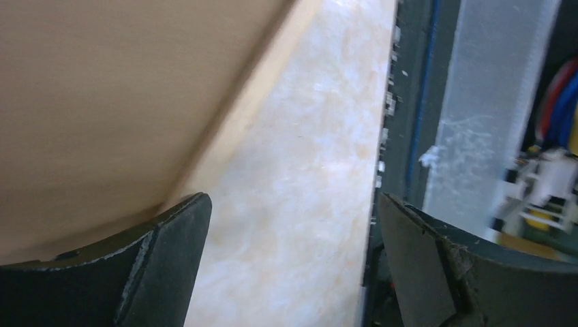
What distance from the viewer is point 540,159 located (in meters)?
0.78

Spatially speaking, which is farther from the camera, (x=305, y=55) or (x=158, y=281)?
(x=305, y=55)

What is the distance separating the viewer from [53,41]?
4.52 inches

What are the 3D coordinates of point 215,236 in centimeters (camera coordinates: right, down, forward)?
(-5.0, 4.7, 19.0)

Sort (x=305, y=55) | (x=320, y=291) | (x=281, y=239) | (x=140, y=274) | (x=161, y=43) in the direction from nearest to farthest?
1. (x=140, y=274)
2. (x=161, y=43)
3. (x=305, y=55)
4. (x=281, y=239)
5. (x=320, y=291)

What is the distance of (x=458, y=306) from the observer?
7.8cm

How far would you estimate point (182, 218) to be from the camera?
113 millimetres

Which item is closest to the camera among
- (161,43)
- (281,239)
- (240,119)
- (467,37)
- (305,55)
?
(161,43)

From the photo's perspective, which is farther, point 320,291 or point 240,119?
point 320,291

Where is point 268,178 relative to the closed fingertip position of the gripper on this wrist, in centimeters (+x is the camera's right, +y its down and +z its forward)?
(-1.8, -0.9, 5.8)

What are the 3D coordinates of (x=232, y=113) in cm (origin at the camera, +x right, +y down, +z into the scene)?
(-3.6, -3.0, 17.4)

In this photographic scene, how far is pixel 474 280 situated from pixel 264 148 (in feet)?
0.48

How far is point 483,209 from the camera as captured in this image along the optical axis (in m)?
0.59

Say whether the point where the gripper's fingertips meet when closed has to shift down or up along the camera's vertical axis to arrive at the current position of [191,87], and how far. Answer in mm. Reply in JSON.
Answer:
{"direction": "up", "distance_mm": 59}

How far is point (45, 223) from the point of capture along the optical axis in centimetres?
12.6

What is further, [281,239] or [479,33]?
[479,33]

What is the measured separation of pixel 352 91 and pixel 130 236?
0.20 metres

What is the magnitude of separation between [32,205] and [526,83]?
760 mm

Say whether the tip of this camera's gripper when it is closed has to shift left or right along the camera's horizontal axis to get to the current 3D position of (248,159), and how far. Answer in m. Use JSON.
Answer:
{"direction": "left", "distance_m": 0.030}

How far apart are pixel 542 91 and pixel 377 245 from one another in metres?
0.74

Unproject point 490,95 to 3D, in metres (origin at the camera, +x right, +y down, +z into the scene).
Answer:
(0.308, -0.106, 0.457)

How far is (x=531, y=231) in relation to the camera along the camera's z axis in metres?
0.78

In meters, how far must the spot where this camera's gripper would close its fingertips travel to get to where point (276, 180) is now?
0.07

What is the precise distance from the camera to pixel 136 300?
82mm

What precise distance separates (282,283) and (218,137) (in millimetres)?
142

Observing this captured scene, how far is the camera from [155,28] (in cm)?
13.7
